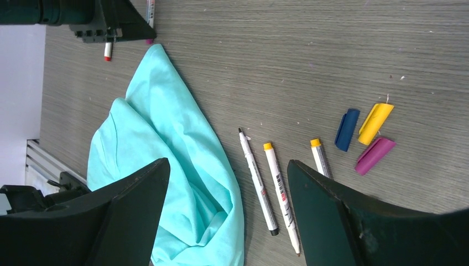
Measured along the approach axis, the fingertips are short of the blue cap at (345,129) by 7.2 cm.
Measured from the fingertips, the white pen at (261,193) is 15.0 cm away.
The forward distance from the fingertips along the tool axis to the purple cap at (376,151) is 4.8 cm.
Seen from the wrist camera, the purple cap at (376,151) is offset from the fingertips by 13.7 cm right.
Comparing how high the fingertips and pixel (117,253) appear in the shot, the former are higher.
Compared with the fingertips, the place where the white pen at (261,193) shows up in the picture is lower.
